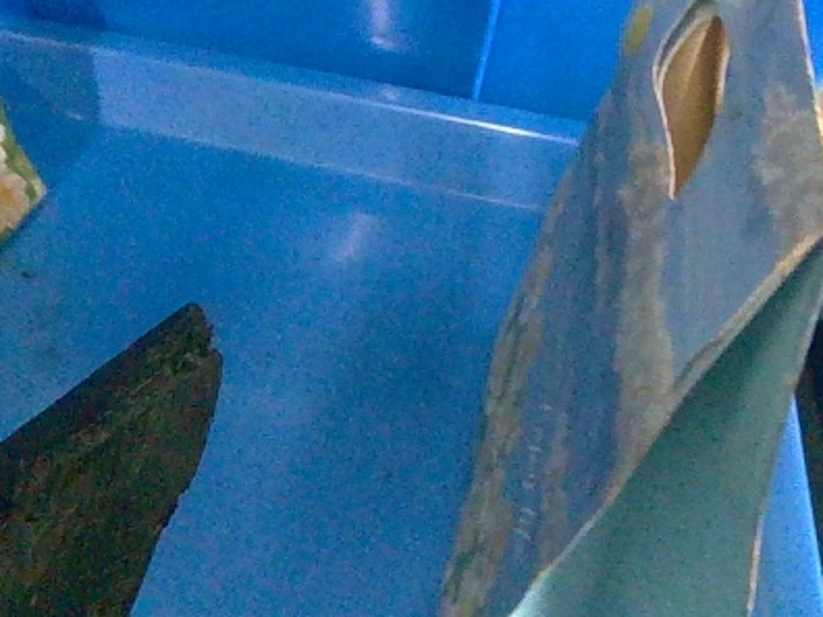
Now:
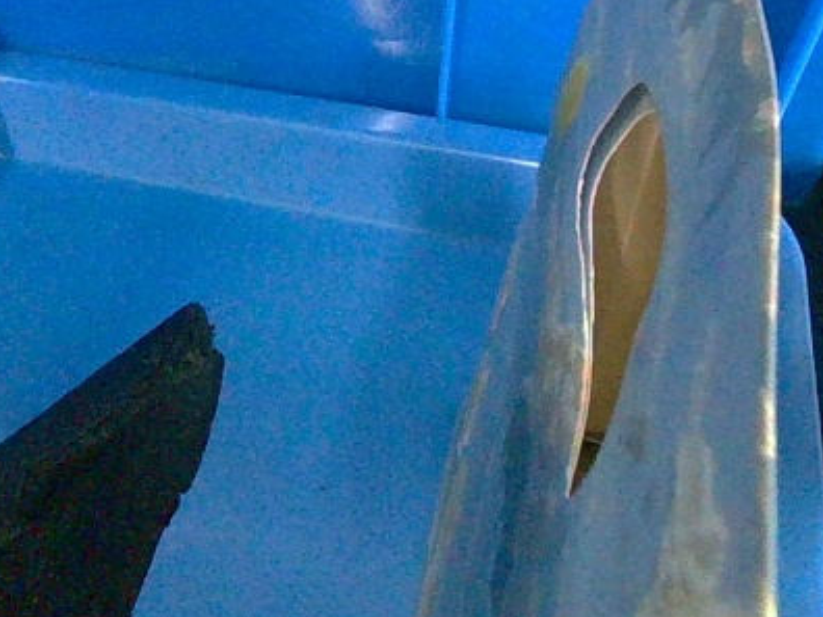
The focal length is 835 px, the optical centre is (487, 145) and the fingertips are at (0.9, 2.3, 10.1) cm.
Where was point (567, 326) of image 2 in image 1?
[653, 145]
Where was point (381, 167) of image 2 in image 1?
[424, 137]
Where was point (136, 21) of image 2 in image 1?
[221, 8]
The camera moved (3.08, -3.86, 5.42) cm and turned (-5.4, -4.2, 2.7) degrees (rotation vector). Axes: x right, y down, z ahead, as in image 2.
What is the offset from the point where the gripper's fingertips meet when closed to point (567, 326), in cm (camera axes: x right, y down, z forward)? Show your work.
Same point in image 1: (653, 145)
Lens distortion: small
Corrected for the turn = (653, 145) rotated by (5.4, 4.2, -2.7) degrees = (717, 56)
Shift in y = 56 - 326 = -270 px
Pixels from centre = 56 - 145 = -89 px
Depth = (focal length * move down - pixels from centre * move ahead) / shift = (835 * (-3.86) - (-89) * 5.42) / (-270) = (-3223.1 - (-482.38)) / (-270) = -2740.72 / (-270) = 10.2 cm
Right of the camera = (x - centre x) * depth / focal length = (567 - 487) * 10.2 / 835 = 1.0 cm
Down from the camera = (y - centre y) * depth / focal length = (326 - 145) * 10.2 / 835 = 2.2 cm
From the fingertips = (right, down, depth) - fingertips = (1.0, 2.2, 10.2) - (0.9, 2.3, 10.1) = (0.1, -0.1, 0.1) cm
Between the fingers? yes
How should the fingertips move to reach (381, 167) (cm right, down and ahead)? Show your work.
Same point in image 1: (424, 137)
Lens distortion: small
Corrected for the turn = (424, 137) rotated by (5.4, 4.2, -2.7) degrees = (483, 60)
Shift in y = 60 - 167 = -107 px
Pixels from centre = 60 - 145 = -85 px
Depth = (focal length * move down - pixels from centre * move ahead) / shift = (835 * (-3.86) - (-85) * 5.42) / (-107) = (-3223.1 - (-460.7)) / (-107) = -2762.4 / (-107) = 25.8 cm
Right of the camera = (x - centre x) * depth / focal length = (381 - 487) * 25.8 / 835 = -3.3 cm
Down from the camera = (y - centre y) * depth / focal length = (167 - 145) * 25.8 / 835 = 0.7 cm
From the fingertips = (right, down, depth) - fingertips = (-3.3, 0.7, 25.8) - (0.9, 2.3, 10.1) = (-4.2, -1.6, 15.7) cm
Between the fingers? no
